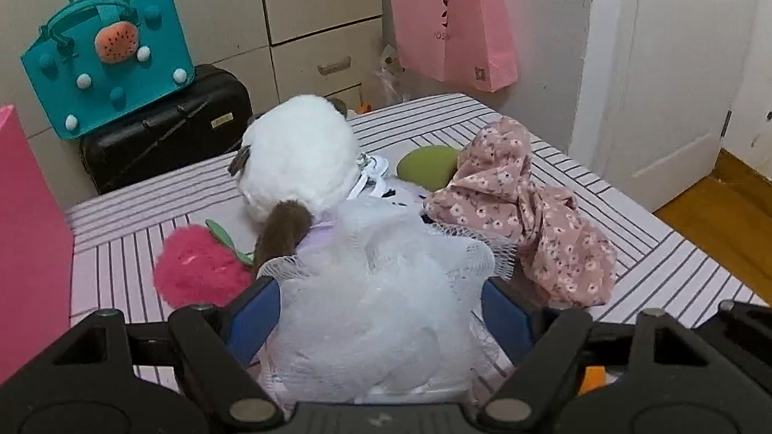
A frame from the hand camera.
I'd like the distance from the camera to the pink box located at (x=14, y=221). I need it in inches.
6.7 inches
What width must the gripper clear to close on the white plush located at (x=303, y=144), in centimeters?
7.0 centimeters
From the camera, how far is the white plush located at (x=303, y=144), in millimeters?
225 millimeters
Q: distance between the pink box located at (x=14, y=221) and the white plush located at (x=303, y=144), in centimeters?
16.6 centimeters
